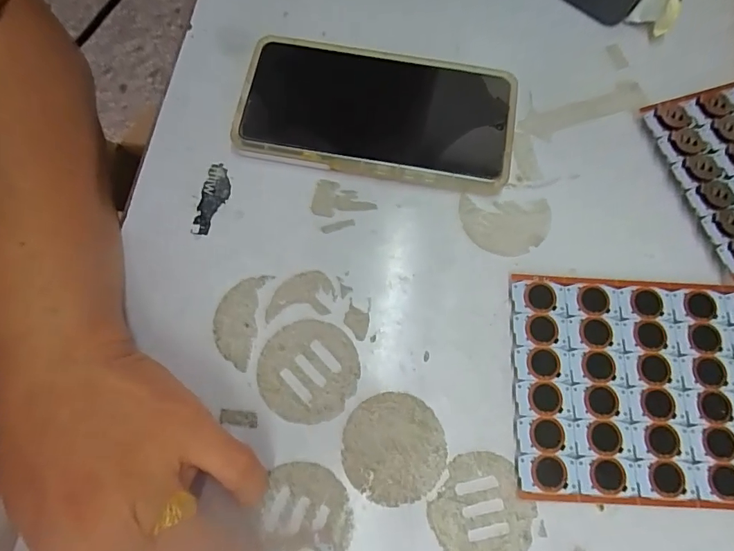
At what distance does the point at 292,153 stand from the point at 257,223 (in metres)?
0.046

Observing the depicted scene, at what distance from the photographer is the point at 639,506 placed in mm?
229

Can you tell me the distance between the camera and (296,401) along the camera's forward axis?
0.241 metres

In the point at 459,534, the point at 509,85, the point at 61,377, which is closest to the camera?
the point at 61,377

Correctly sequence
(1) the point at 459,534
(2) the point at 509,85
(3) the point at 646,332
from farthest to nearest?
(2) the point at 509,85 > (3) the point at 646,332 > (1) the point at 459,534

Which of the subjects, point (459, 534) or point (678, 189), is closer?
point (459, 534)

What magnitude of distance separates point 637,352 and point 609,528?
0.091 metres

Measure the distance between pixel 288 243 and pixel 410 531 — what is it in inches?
6.55

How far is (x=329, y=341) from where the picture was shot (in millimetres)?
249

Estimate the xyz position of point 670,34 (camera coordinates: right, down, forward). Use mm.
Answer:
(205, -163, 304)

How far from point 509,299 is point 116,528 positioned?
21.4 cm

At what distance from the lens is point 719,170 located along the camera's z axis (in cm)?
27.0

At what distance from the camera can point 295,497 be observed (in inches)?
9.00

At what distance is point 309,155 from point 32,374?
0.175 m

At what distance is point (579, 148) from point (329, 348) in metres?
0.199

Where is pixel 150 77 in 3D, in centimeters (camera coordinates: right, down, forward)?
(-57.9, -53.1, 120.4)

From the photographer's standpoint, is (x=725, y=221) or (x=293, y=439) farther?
(x=725, y=221)

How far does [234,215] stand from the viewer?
10.57 inches

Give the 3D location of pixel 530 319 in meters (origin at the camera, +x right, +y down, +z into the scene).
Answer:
(0.091, 0.024, 0.249)

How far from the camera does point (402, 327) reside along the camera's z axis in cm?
25.2

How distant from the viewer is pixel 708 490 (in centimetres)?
22.8

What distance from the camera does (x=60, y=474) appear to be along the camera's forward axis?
0.590 feet

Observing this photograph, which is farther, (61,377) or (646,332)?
(646,332)
